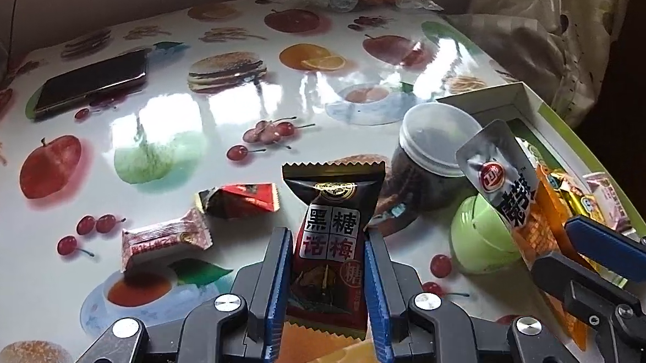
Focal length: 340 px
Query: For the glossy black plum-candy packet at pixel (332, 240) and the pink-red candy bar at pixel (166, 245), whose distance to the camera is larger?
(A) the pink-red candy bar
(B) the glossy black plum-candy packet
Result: A
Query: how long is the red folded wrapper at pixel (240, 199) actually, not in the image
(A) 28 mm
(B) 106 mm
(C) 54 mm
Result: C
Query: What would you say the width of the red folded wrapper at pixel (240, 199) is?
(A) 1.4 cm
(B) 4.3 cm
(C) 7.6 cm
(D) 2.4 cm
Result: D
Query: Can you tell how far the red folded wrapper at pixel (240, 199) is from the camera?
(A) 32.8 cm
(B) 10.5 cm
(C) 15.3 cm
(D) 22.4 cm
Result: D
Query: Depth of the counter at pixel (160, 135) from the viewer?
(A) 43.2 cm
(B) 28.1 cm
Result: B
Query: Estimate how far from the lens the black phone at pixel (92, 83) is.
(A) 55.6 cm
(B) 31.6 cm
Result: B
